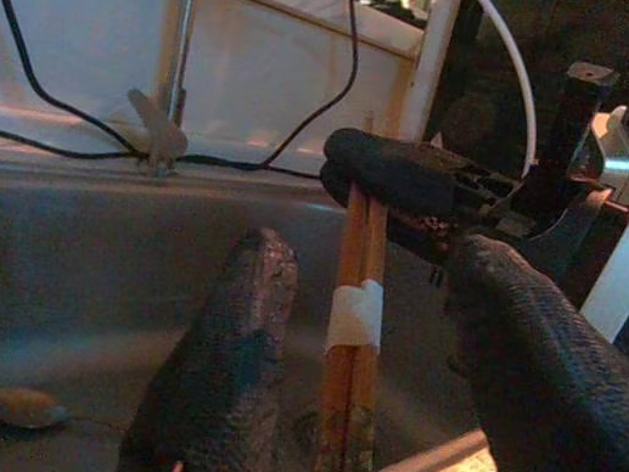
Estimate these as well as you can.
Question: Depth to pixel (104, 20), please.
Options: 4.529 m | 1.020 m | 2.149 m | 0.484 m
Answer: 0.484 m

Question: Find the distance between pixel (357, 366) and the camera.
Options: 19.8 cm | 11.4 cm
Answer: 11.4 cm

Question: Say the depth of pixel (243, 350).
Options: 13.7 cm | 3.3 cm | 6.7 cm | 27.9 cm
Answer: 6.7 cm

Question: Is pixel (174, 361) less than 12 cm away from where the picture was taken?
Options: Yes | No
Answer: Yes

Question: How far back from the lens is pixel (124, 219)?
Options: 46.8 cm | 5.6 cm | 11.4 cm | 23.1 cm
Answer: 46.8 cm

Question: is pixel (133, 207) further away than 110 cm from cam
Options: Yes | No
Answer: No

